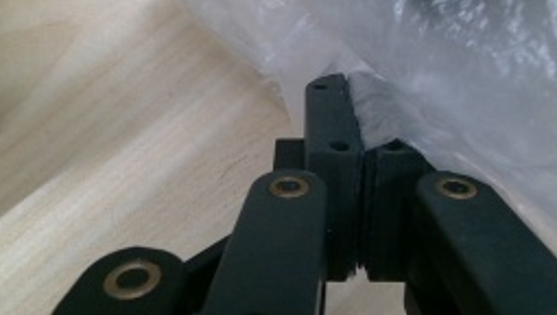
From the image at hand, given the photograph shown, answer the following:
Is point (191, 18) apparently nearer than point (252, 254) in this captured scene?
No

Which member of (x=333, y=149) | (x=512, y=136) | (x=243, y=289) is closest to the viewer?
(x=243, y=289)

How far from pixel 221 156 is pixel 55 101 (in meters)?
0.046

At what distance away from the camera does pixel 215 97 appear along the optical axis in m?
0.133

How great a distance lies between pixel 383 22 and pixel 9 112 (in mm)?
99

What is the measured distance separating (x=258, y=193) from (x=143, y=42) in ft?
0.259

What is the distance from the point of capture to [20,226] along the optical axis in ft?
0.399

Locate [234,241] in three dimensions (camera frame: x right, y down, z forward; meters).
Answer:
(-0.006, 0.011, 0.064)

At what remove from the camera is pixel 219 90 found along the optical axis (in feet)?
0.437

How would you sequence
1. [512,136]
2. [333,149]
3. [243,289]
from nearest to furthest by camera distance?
[243,289] < [333,149] < [512,136]

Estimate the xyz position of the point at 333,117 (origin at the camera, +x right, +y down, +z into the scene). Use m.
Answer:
(0.011, -0.008, 0.090)

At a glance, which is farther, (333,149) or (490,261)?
(333,149)

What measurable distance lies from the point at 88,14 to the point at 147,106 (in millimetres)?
32

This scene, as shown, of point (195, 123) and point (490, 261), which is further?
point (195, 123)

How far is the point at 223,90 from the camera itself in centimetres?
13.3

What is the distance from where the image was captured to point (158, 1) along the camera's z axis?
136mm

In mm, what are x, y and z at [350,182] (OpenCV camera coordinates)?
(12, 4, 80)

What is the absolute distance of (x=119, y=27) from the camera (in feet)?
0.438

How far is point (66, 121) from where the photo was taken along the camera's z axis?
127 millimetres

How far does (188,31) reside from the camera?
0.441 ft

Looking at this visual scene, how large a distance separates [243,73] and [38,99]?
54 mm

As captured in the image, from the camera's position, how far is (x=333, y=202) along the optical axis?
3.20 inches
